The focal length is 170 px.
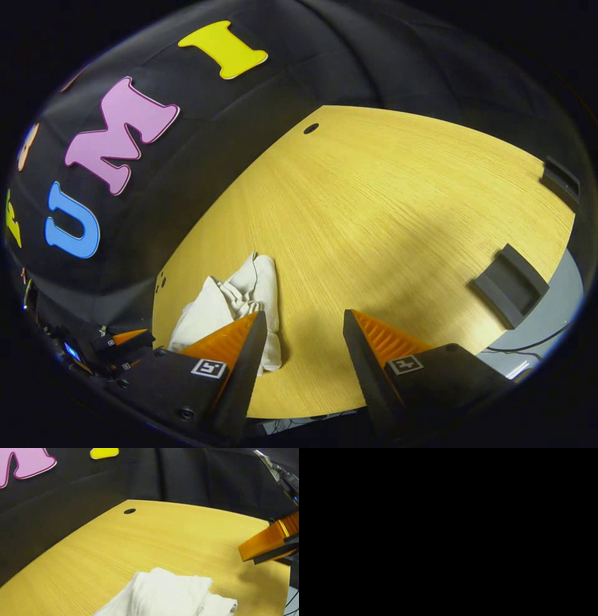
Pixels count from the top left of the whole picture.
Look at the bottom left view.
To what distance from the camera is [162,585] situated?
21.1 centimetres

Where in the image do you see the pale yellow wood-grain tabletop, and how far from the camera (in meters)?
[62,574], 0.424 meters

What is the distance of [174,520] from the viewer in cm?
58.1

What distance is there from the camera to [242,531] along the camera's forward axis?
0.441 m

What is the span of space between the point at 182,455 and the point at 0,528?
0.900 meters

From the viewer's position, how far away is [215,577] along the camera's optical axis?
0.304 metres

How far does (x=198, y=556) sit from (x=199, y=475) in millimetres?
646

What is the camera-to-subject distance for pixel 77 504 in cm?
63.4

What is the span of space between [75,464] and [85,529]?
321 millimetres

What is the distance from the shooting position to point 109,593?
0.320 metres

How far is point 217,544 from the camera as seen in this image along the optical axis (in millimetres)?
407

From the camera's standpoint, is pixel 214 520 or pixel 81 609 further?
pixel 214 520

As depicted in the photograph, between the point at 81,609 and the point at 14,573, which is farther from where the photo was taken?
the point at 14,573

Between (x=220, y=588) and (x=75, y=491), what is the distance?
615mm

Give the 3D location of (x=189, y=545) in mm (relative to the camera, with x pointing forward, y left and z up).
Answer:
(428, -106, -35)

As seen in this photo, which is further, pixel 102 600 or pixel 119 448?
pixel 119 448

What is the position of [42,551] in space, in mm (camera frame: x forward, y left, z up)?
(548, 417, -67)

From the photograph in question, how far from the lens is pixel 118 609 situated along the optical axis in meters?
0.242
